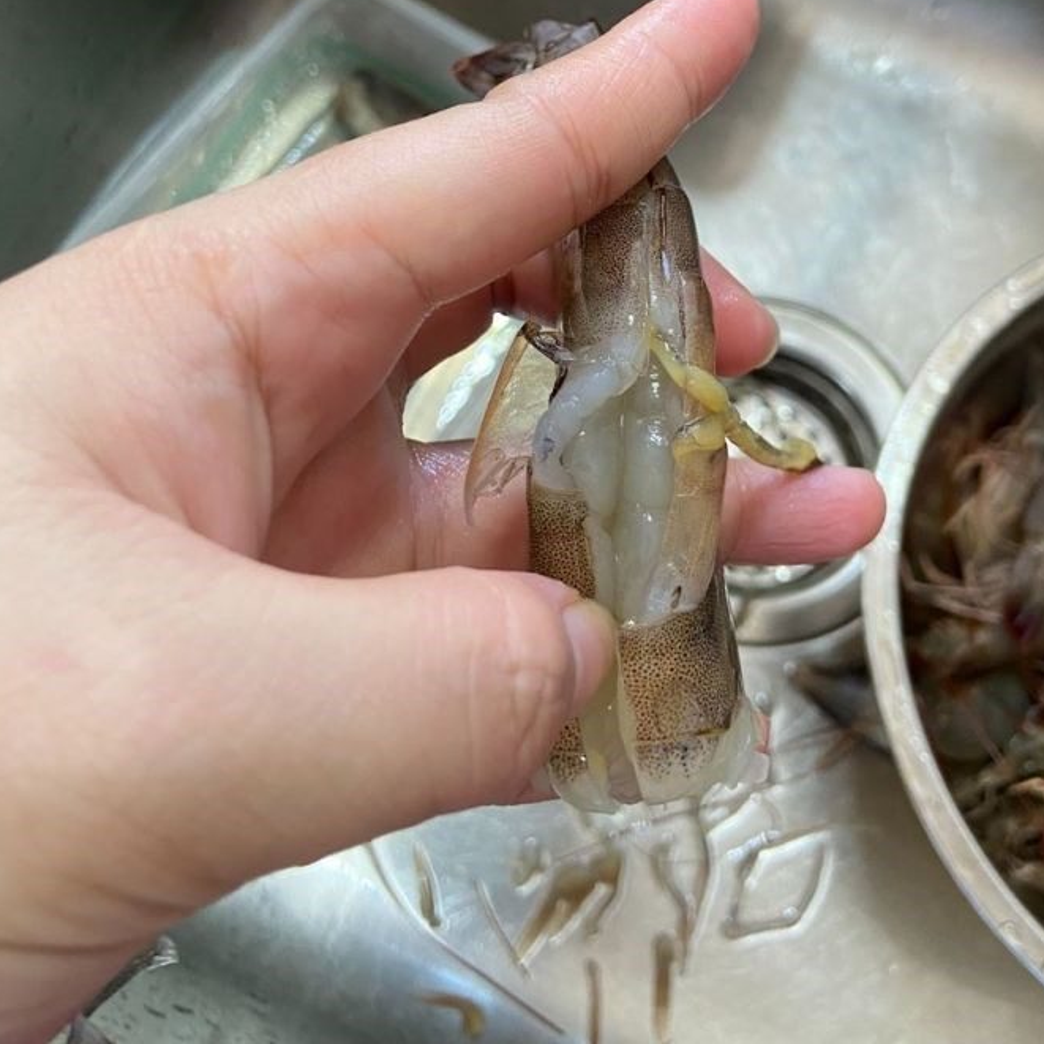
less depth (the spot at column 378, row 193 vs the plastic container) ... The spot at column 378, row 193.
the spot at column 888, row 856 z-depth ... 16.2 in.
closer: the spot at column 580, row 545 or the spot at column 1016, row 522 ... The spot at column 580, row 545.
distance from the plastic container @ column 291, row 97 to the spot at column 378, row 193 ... 7.5 in.
